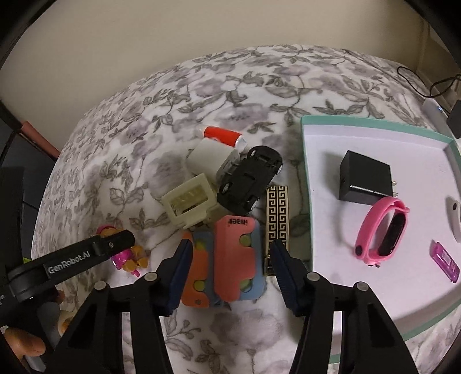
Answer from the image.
The real width of the black toy car at [251, 178] is roughly 0.035 m.
Between the pup at [127, 256] and the black charger at [364, 183], the object deeper in the scene is the pup.
From the gold-patterned strip at [277, 219] to the pup at [127, 256] it is 0.150 m.
